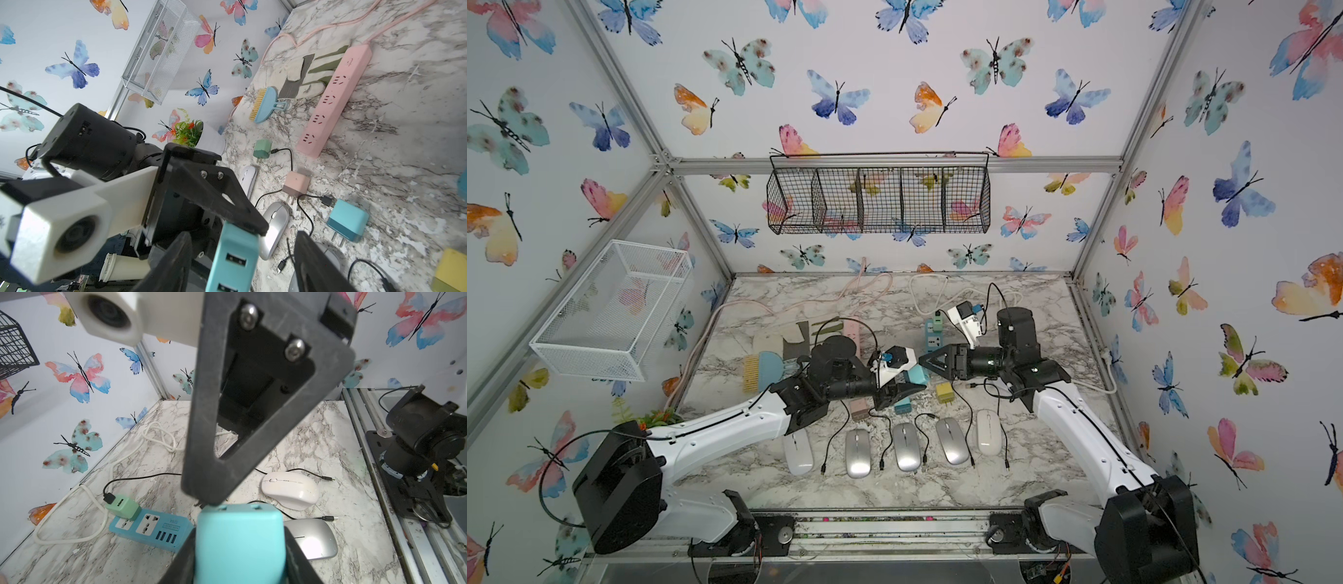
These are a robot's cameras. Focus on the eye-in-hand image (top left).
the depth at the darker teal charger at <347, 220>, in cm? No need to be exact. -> 24
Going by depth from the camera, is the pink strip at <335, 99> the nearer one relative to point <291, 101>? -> yep
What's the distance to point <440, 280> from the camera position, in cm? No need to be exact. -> 17
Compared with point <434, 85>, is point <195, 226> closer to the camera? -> yep
